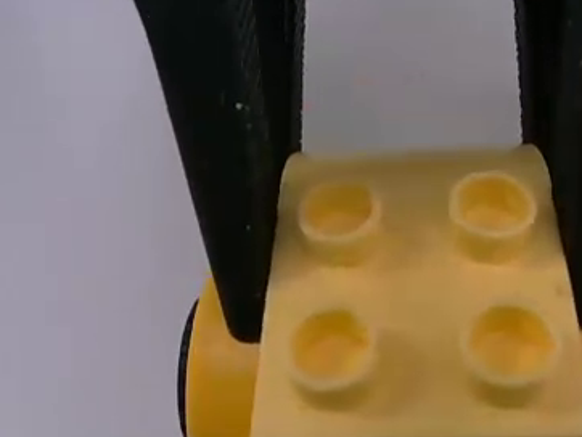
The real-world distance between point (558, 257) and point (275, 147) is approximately 4cm.
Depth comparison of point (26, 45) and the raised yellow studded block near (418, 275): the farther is point (26, 45).
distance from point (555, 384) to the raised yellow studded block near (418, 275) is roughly 2cm
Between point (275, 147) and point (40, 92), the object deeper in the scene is point (40, 92).
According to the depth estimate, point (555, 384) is 6cm from the camera.
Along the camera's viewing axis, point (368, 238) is 7cm out.
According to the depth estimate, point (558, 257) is 7cm from the camera.
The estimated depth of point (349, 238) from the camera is 7cm.
